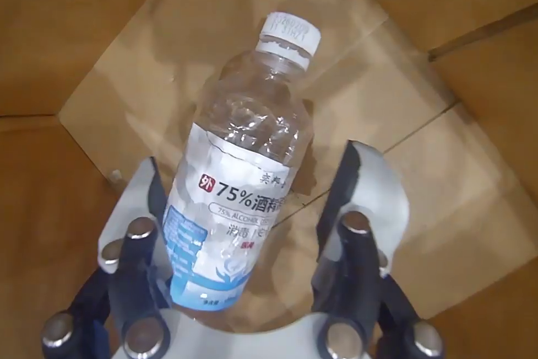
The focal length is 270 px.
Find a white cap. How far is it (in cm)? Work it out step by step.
Pixel: (283, 26)
Edges: (262, 27), (316, 49)
Size in pixels = √((316 − 262)² + (49 − 27)²) = 58 px
Real size ≈ 2.8 cm
Distance from the camera = focal length × real size / size in pixels = 270 × 2.8 / 58 = 13.0 cm
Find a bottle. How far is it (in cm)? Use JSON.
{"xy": [251, 133], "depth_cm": 11.6}
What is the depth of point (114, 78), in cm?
18.7
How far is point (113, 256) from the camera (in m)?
0.08
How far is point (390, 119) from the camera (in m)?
0.15
